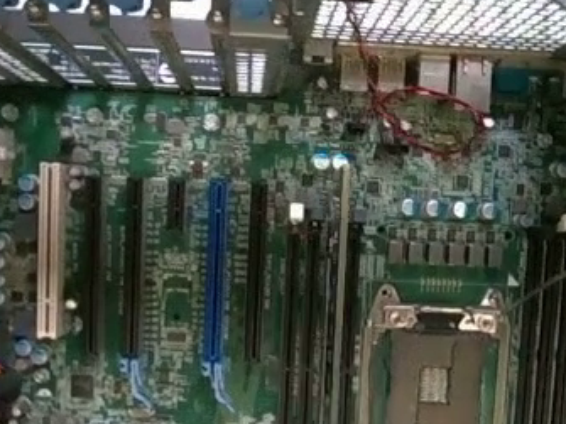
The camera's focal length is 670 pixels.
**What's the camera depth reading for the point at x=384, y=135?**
34.8 cm

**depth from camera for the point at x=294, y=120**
34.7 cm

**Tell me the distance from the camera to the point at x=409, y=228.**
34.9 cm

